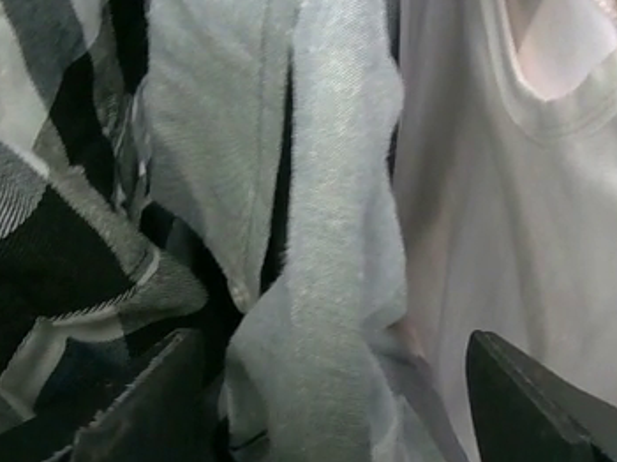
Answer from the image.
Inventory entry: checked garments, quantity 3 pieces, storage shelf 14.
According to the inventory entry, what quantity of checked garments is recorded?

The recorded quantity is 3 pieces.

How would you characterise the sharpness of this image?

Somewhat soft and slightly blurry.

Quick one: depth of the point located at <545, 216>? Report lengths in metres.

0.237 meters

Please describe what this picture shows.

The picture shows a close view of several garments side by side, including a black and white checked fabric, a crumpled pale grey-green fabric and a plain pale fabric with a curved neckline, with dark gripper fingers at the lower edge.

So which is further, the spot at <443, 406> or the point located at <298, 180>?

The spot at <443, 406>

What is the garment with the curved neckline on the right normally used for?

It is normally worn as clothing on the upper body.

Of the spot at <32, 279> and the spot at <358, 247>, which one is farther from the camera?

The spot at <32, 279>

